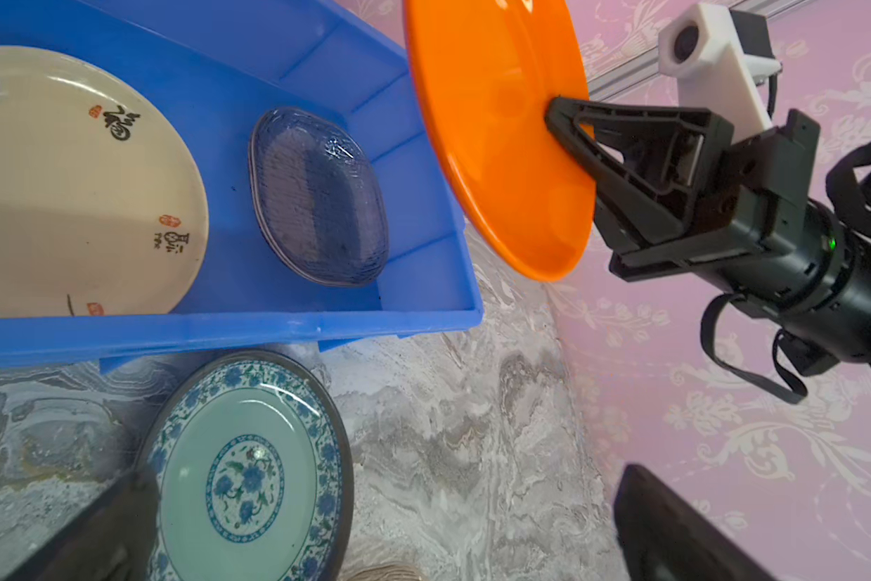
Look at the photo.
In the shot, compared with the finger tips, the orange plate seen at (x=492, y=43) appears higher.
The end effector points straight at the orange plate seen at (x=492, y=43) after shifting 4 cm to the right and 6 cm up.
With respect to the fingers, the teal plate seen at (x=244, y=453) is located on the left.
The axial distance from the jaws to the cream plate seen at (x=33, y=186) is 16 cm.
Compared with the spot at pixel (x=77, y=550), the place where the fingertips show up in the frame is higher.
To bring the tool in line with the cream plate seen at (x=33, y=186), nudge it left.
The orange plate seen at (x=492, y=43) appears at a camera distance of 20 cm.
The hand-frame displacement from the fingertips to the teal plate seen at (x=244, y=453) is 9 cm to the left, 16 cm down and 14 cm forward.
